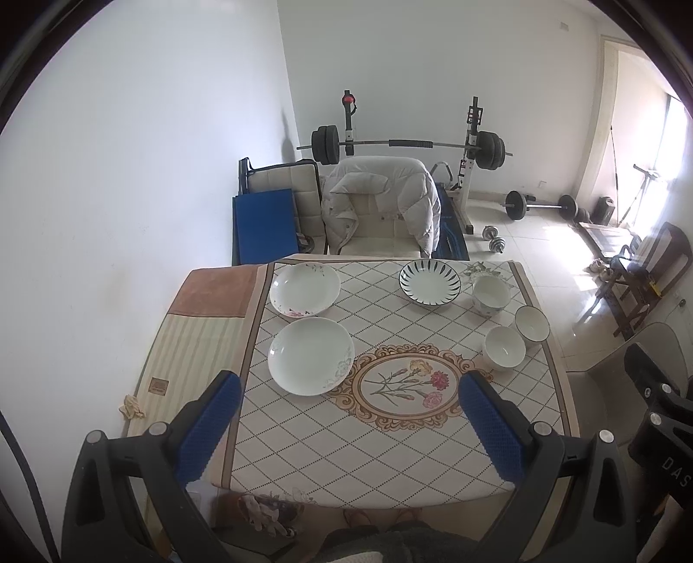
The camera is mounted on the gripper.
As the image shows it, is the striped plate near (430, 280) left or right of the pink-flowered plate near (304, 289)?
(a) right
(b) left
a
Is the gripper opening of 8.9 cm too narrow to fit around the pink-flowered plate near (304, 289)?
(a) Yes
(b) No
a
